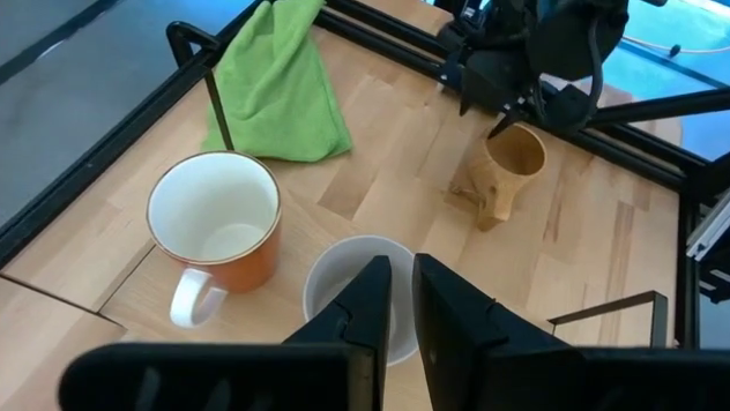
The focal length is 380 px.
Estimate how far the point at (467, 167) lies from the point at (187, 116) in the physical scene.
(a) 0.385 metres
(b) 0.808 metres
a
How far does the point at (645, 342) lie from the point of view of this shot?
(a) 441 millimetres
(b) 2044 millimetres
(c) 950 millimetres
a
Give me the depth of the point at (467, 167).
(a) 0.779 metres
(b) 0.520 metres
b
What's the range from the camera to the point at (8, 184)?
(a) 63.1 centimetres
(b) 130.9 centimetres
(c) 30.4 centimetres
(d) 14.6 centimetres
b
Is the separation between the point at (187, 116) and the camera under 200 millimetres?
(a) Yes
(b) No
b
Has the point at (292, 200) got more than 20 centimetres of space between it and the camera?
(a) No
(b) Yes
b
